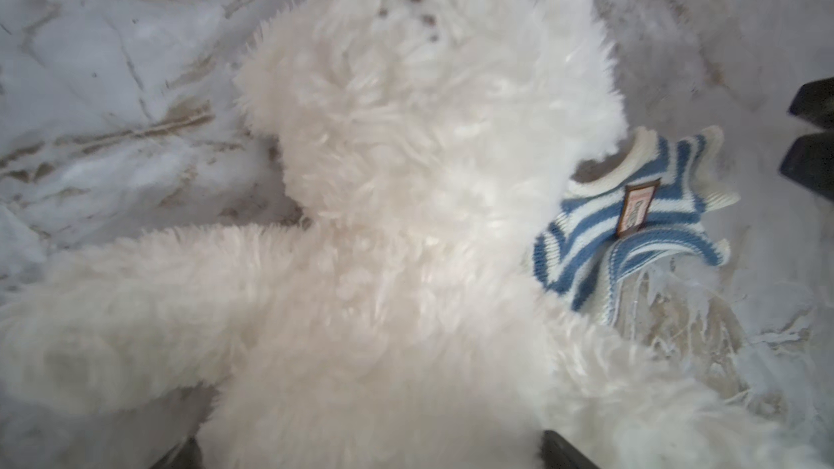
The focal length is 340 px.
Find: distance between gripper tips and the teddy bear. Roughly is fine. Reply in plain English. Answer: The teddy bear is 0.04 m away.
